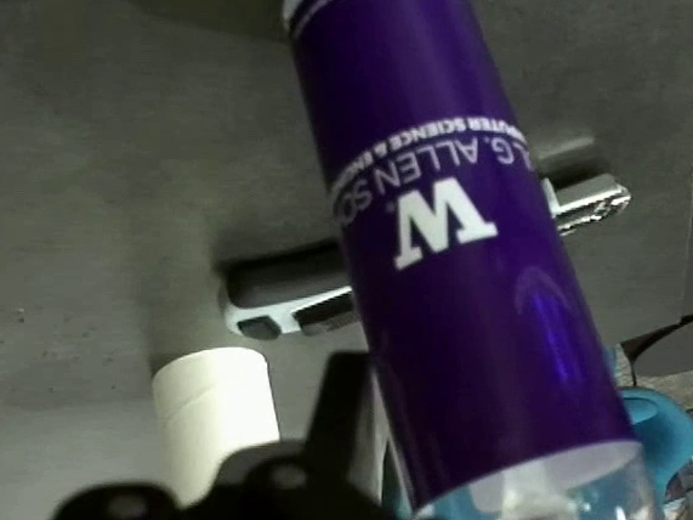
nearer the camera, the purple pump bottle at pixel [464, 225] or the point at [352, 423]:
point at [352, 423]
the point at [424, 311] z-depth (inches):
7
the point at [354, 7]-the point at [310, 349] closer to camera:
point at [354, 7]
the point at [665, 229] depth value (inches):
16
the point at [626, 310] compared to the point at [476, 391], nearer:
point at [476, 391]
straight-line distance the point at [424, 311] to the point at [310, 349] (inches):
11
